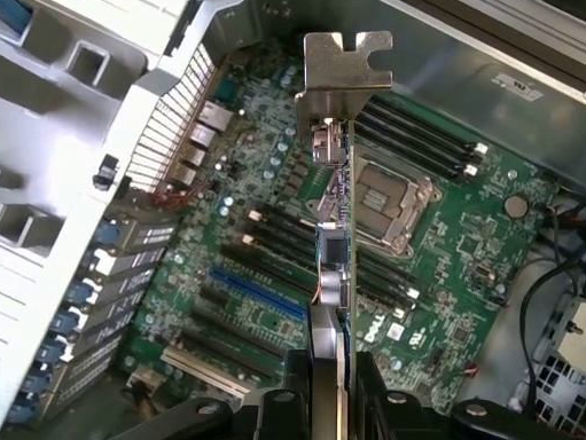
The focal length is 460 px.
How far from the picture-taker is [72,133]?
1.339ft

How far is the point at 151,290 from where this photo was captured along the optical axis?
393 mm

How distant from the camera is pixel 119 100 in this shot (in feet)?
1.34

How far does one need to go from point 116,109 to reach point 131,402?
0.832 ft

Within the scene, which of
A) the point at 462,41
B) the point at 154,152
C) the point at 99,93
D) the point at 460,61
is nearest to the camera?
the point at 462,41

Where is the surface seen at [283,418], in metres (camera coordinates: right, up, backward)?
(-0.002, -0.045, -0.101)

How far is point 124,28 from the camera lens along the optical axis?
41.0cm

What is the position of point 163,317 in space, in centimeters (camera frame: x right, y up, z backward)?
(-11.2, -8.5, -39.2)

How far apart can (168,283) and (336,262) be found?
10.66 inches

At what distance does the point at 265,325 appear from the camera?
0.39 metres

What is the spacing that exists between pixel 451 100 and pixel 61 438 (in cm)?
36.7

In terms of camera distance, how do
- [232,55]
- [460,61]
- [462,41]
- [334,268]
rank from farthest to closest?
1. [232,55]
2. [460,61]
3. [462,41]
4. [334,268]

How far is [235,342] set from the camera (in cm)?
39.0

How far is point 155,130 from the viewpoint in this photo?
27.2cm

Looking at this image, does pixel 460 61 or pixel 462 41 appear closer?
pixel 462 41

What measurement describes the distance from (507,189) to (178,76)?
0.29 meters

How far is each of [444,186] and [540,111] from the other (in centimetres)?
10.8

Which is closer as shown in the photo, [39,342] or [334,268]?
[334,268]

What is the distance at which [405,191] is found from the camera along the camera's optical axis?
15.28 inches

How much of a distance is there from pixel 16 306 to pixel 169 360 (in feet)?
0.51

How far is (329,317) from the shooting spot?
14.9 cm

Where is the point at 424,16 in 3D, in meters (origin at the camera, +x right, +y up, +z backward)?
(0.071, 0.110, -0.243)

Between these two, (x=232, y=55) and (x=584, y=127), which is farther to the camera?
(x=232, y=55)
